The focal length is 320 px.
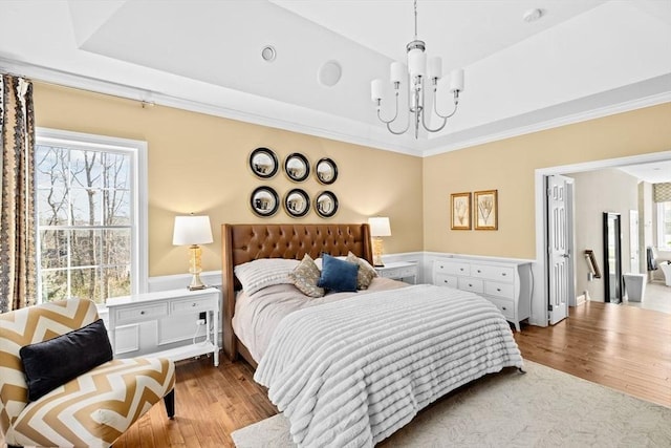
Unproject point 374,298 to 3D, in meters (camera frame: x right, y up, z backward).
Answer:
(0.33, -0.63, -2.74)

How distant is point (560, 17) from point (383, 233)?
3.00 m

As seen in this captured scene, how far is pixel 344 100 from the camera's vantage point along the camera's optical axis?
384 cm

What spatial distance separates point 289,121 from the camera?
4.00 m

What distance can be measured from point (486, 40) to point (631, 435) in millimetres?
3627

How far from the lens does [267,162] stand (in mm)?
3906

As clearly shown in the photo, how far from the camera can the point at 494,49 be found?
3.66 meters

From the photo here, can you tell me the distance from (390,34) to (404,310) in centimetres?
279

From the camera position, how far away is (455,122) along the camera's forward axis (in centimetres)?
449

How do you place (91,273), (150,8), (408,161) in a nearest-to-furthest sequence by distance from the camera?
(150,8) < (91,273) < (408,161)

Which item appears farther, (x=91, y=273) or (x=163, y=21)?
(x=91, y=273)

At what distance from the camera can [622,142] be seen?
11.6 ft

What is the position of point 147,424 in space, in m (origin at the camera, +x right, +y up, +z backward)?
(-1.30, -1.38, -2.21)

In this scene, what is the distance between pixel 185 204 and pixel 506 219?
4.22m

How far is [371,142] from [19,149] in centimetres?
393

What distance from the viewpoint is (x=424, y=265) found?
18.5 ft

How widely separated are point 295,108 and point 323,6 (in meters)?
1.03

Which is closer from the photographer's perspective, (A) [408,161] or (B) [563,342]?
(B) [563,342]

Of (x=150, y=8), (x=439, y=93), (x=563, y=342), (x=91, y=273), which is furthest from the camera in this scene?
(x=439, y=93)

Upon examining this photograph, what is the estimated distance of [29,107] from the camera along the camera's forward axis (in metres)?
2.58

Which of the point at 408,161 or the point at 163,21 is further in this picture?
the point at 408,161

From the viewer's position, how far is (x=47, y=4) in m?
2.18

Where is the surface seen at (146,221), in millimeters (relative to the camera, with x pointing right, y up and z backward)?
(-1865, 21, -3172)
